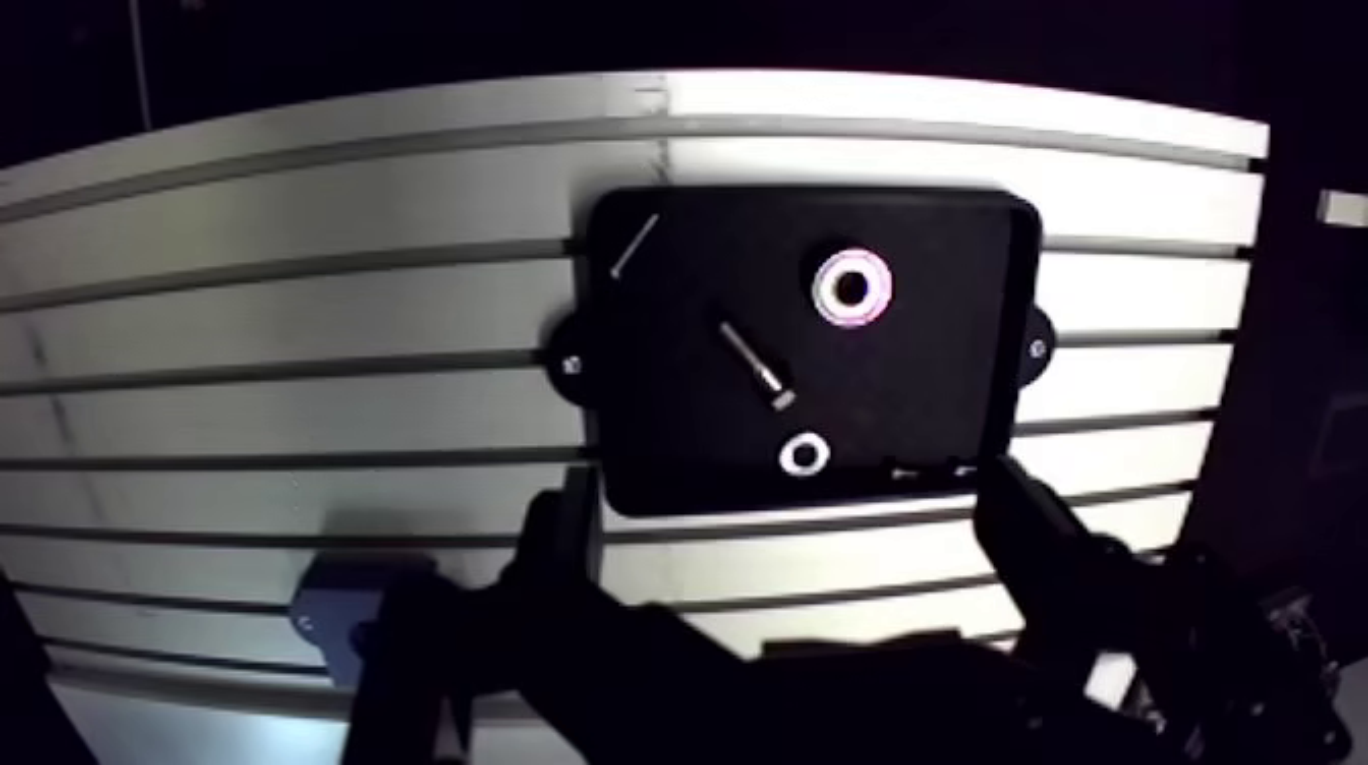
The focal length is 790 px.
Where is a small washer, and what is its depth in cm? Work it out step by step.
Pixel: (851, 283)
Edge pixels: (852, 249), (852, 326)
Span in pixels = 326 - 249 = 77 px
Actual span ~ 3.4 cm
Depth = focal length * actual span / span in pixels = 790 * 3.4 / 77 = 34.9 cm
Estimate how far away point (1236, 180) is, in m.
0.321
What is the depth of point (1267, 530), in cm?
165.4
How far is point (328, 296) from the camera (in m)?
0.332
